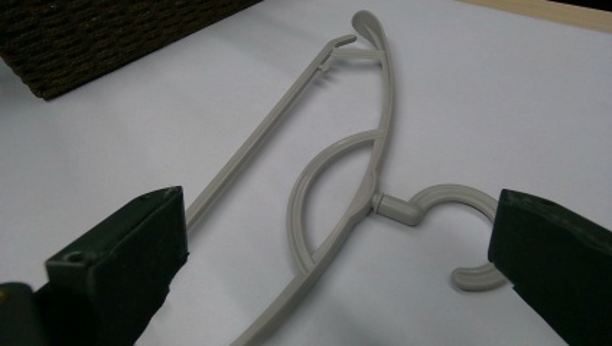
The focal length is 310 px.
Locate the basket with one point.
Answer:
(108, 36)

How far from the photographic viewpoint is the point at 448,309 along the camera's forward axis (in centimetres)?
15.9

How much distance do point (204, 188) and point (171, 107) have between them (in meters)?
0.118

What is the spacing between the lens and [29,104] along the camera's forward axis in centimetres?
34.1

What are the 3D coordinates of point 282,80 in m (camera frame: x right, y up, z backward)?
(-0.023, 0.091, -0.309)

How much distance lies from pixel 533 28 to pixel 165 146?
0.370 metres

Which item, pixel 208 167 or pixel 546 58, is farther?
pixel 546 58

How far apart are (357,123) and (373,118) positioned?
0.045 feet

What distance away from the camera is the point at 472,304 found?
159 mm

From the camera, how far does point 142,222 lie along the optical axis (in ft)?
0.228

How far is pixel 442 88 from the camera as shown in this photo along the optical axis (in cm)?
26.9

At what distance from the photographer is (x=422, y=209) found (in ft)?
0.634

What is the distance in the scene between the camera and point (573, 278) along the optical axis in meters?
0.066

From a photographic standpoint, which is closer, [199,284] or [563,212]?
[563,212]

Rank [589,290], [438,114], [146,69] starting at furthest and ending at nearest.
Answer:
[146,69] > [438,114] > [589,290]

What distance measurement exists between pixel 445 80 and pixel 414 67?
0.032m

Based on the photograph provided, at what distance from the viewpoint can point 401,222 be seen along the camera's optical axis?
0.634 ft

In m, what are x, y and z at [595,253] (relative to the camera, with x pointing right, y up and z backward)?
(0.058, -0.016, -0.062)
